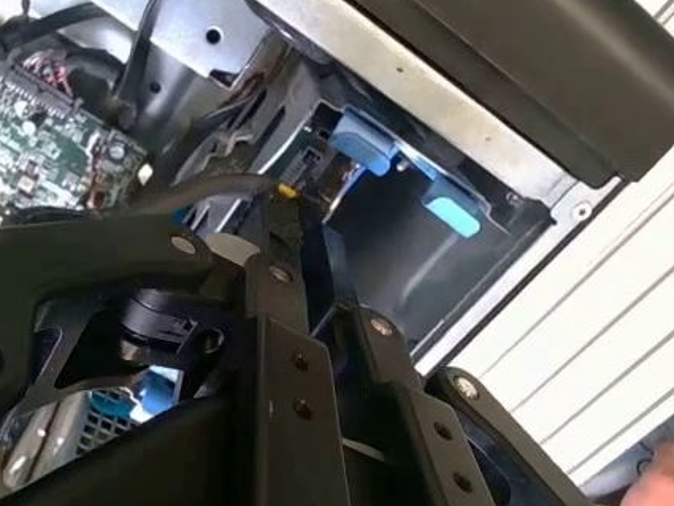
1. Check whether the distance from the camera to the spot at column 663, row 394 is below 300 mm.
no
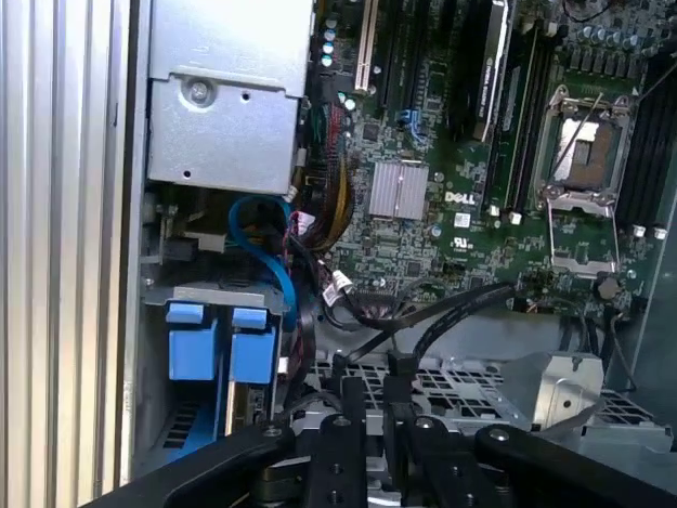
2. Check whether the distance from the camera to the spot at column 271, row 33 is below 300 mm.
yes
